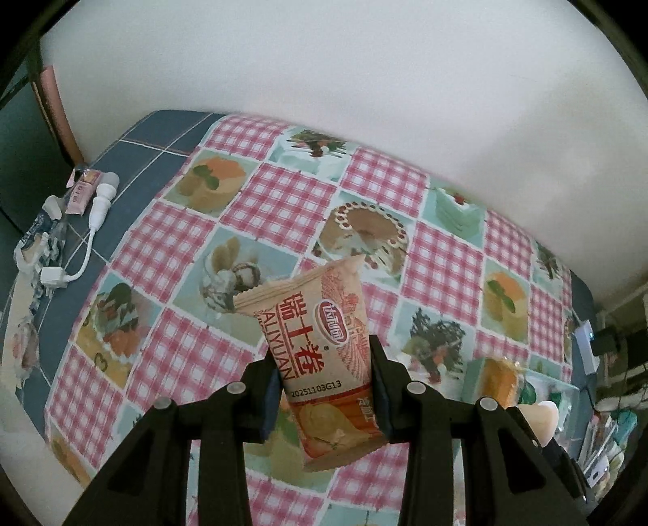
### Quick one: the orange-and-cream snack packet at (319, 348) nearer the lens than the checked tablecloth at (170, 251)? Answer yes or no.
yes

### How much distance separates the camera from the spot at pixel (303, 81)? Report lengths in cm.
I'd estimate 32.3 centimeters.

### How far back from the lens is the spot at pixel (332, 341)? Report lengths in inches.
I'd say 3.6 inches.

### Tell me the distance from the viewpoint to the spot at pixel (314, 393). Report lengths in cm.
It's about 8.9 centimeters away.

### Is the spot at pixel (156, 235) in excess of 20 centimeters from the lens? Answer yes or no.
yes

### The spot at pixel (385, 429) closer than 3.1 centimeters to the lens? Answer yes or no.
no

